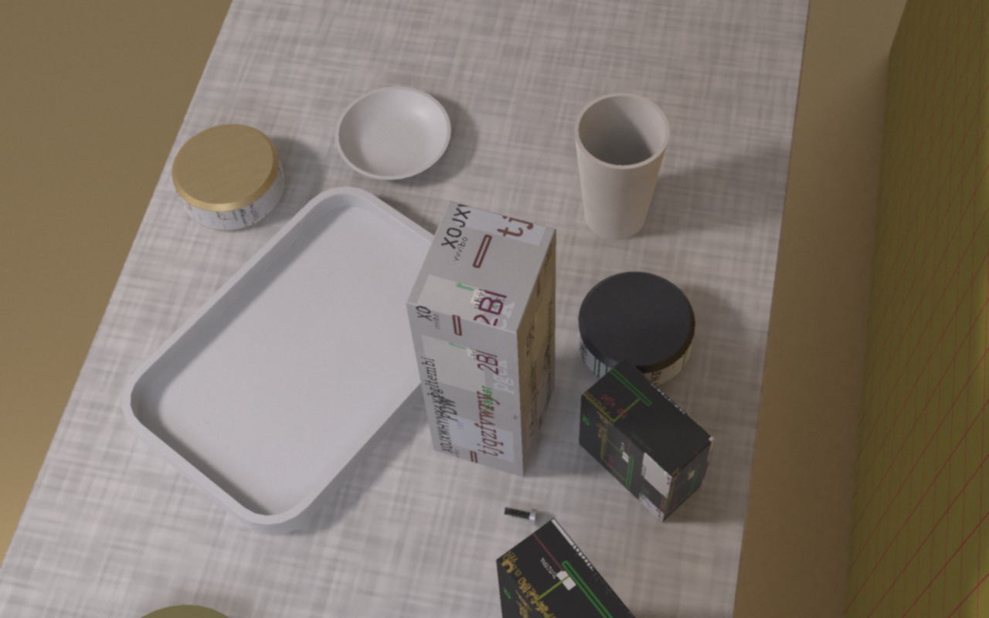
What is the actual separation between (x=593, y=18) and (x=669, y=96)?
10.6cm

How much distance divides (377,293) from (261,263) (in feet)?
0.30

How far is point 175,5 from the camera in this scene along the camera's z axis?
2124mm

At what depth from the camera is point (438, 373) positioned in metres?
0.82

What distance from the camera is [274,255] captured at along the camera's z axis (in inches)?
39.73

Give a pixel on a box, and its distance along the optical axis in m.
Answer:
(644, 439), 0.845 m

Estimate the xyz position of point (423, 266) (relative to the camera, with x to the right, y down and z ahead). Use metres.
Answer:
(-0.041, -0.025, 0.760)

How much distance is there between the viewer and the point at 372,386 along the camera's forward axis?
95.8 centimetres

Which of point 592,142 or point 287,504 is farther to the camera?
point 592,142

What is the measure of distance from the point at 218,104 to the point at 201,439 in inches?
12.24

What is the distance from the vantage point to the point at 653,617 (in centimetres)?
86.8

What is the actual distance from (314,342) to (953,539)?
1.855ft

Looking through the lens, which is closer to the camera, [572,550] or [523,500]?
[572,550]

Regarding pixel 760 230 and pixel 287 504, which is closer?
pixel 287 504

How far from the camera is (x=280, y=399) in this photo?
955 mm

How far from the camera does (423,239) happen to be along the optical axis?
1002mm

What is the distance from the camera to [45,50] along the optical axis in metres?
2.09

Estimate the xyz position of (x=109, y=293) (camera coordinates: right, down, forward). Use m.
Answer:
(-0.550, -0.023, 1.855)
